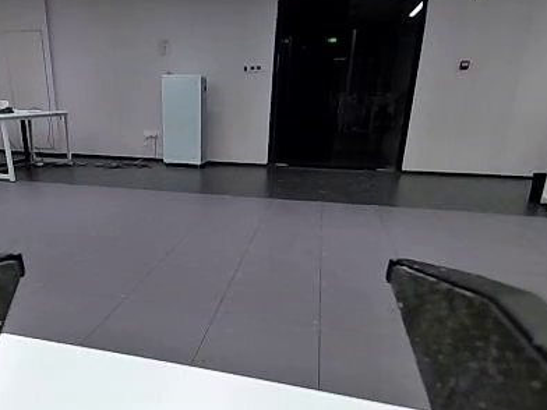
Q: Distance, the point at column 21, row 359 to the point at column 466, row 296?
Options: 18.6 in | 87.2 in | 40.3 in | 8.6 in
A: 18.6 in
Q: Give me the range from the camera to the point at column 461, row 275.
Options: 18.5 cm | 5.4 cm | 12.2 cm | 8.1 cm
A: 8.1 cm
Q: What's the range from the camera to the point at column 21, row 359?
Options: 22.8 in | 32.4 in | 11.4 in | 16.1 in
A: 16.1 in
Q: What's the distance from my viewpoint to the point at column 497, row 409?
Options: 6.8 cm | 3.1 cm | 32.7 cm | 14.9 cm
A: 6.8 cm
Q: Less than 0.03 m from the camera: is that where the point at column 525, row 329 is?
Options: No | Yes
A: No
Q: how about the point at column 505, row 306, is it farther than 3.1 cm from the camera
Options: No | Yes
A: Yes
